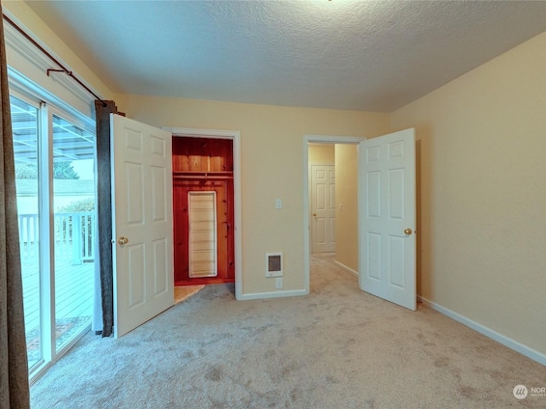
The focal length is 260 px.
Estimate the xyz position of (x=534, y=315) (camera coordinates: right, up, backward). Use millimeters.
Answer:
(1943, -828, -1878)

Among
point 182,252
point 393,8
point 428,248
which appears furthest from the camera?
point 182,252

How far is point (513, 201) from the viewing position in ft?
6.56

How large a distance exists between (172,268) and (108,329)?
80 centimetres

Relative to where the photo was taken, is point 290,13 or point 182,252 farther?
point 182,252

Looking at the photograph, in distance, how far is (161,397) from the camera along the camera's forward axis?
1.55 metres

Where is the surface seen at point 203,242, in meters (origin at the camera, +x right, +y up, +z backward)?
(-1.03, -0.57, -3.81)

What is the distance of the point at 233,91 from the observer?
272 cm

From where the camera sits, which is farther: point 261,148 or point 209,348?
point 261,148

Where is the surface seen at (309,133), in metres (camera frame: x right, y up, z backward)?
(0.47, 0.90, -3.24)

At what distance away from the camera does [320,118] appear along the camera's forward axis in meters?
3.27

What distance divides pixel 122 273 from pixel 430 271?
3136mm

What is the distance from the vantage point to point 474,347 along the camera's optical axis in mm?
2028

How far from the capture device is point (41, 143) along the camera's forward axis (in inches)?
71.6

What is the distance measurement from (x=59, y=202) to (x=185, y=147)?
1.82 metres

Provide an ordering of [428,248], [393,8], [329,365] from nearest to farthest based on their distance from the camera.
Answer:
[393,8] → [329,365] → [428,248]

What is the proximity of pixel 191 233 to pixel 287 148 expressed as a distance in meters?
1.88

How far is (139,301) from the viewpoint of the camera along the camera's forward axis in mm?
2450

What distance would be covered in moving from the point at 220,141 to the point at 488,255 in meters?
3.38

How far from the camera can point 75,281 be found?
2.64 m

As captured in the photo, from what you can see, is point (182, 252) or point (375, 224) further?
point (182, 252)

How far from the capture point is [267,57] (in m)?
2.08

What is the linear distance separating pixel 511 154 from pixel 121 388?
3.29 metres
